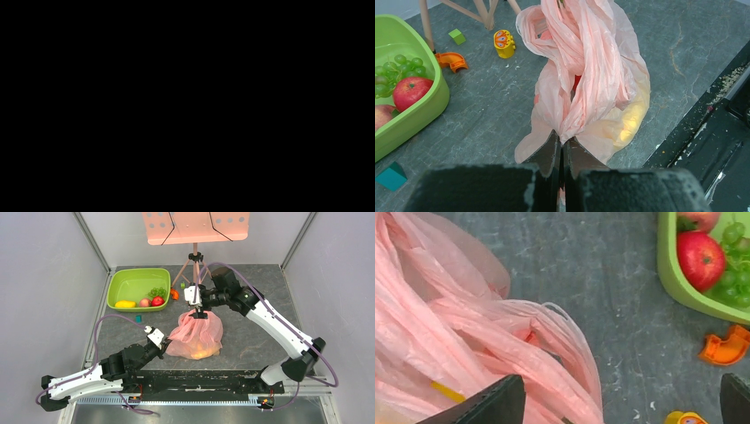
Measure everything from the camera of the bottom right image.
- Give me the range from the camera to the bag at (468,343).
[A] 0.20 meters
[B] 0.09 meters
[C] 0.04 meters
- [A] 0.20 meters
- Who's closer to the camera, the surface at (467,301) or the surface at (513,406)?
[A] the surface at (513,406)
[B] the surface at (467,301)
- [A] the surface at (513,406)
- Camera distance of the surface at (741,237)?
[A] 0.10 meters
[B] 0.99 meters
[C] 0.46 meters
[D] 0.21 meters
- [C] 0.46 meters
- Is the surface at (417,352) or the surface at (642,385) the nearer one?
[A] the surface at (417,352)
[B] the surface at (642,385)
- [A] the surface at (417,352)
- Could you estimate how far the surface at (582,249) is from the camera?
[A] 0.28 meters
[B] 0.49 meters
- [B] 0.49 meters
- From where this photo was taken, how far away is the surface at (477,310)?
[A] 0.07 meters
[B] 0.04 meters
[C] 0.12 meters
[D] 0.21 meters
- [D] 0.21 meters
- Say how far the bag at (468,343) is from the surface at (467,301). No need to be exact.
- 0.03 meters
